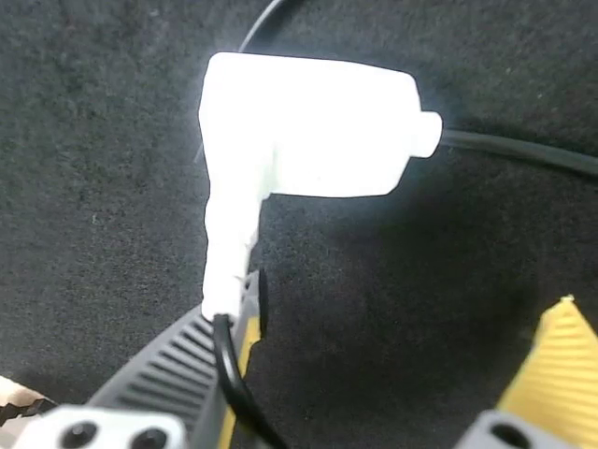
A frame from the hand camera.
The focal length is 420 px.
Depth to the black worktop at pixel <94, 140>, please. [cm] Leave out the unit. 13.4
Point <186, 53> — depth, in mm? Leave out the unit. 115
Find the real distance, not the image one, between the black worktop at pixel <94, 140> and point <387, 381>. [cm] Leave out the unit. 14.4
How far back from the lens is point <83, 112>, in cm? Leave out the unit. 13.0
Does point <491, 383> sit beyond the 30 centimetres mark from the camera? Nope.
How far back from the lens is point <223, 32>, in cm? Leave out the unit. 11.0
